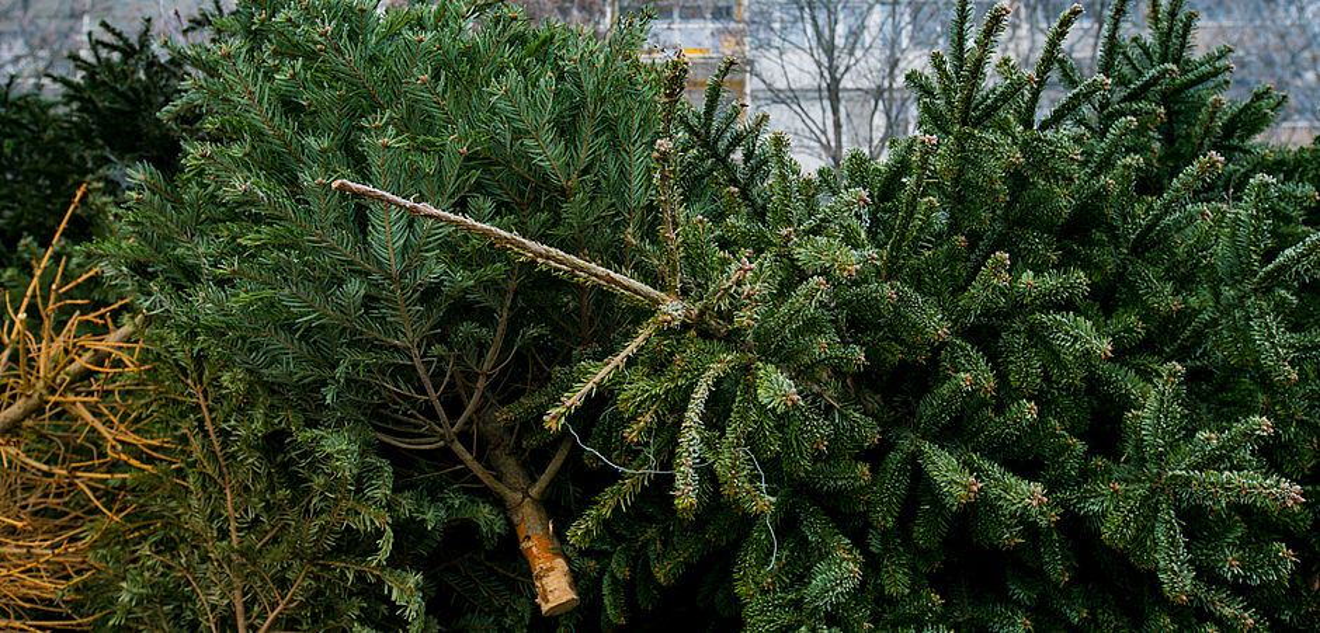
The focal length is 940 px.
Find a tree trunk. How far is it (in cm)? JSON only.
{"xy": [531, 524], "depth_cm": 168.2}
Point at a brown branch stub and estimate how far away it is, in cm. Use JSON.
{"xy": [521, 244], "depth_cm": 107.9}
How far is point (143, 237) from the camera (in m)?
1.687
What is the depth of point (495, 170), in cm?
149.0
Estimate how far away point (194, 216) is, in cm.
163.6
